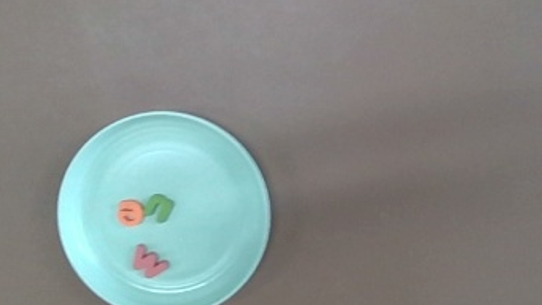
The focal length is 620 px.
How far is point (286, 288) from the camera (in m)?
0.604
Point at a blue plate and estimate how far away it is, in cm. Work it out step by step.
Location: (162, 196)
Endpoints: (89, 140), (238, 288)
Size in the image = √((238 − 89)² + (288 − 140)²) = 210 px
Physical size ≈ 19.8 cm
Depth = focal length × physical size / size in the image = 620 × 19.8 / 210 = 58.5 cm
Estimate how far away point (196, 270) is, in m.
0.600
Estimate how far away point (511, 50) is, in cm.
57.8
